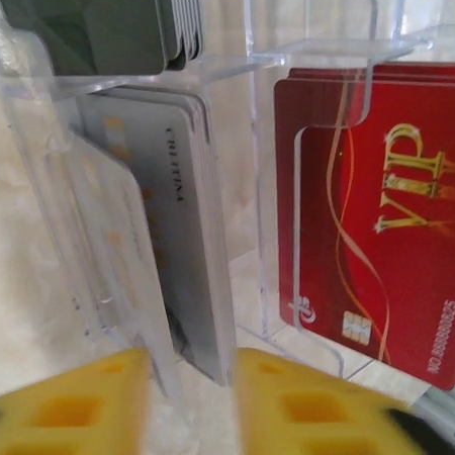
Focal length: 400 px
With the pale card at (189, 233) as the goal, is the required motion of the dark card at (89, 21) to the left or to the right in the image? right
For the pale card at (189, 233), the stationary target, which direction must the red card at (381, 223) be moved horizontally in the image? left
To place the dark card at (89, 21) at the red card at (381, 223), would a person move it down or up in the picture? down
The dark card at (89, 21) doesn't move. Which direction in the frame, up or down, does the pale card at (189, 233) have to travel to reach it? up
